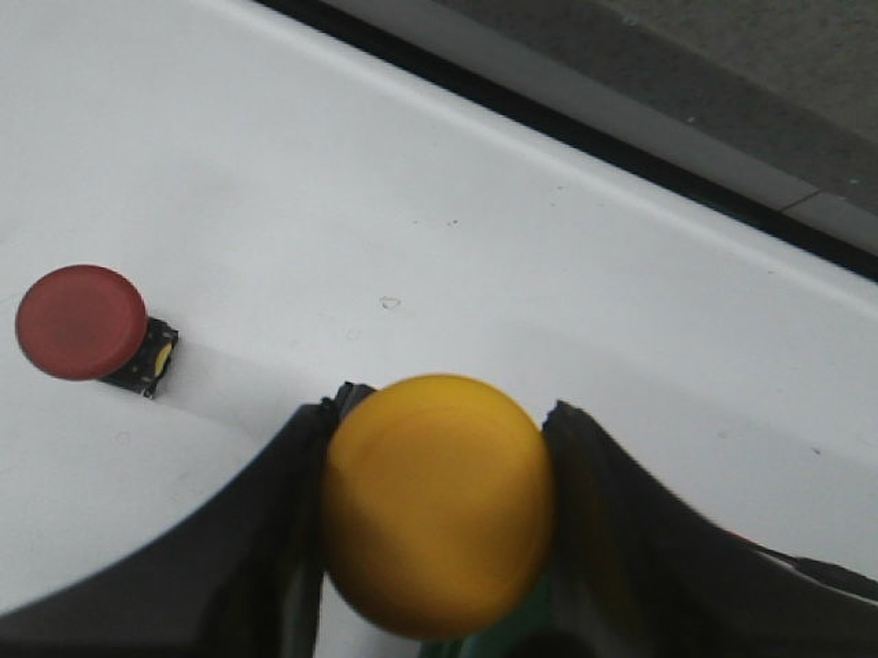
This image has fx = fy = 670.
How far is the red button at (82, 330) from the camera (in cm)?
21.6
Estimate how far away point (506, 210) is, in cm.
34.4
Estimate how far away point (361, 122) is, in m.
0.337
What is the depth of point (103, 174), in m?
0.303
